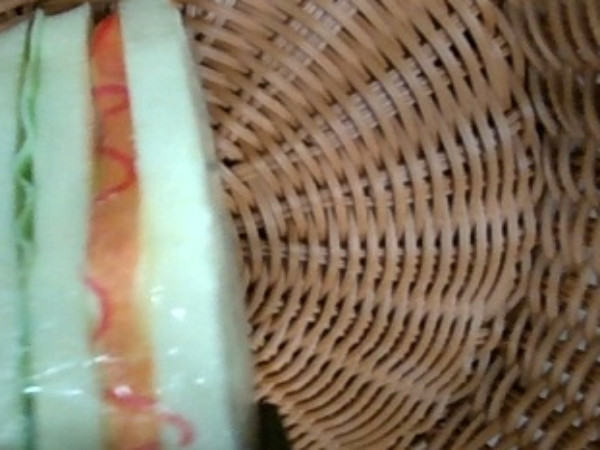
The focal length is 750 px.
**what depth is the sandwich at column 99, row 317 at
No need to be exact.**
About 12 cm from the camera.

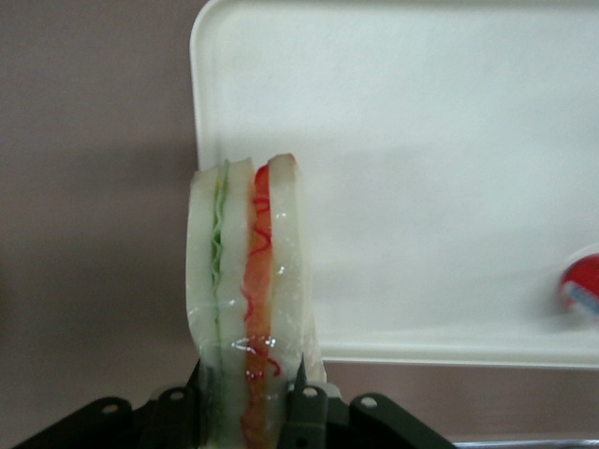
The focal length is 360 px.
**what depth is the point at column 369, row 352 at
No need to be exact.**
About 30 cm from the camera.

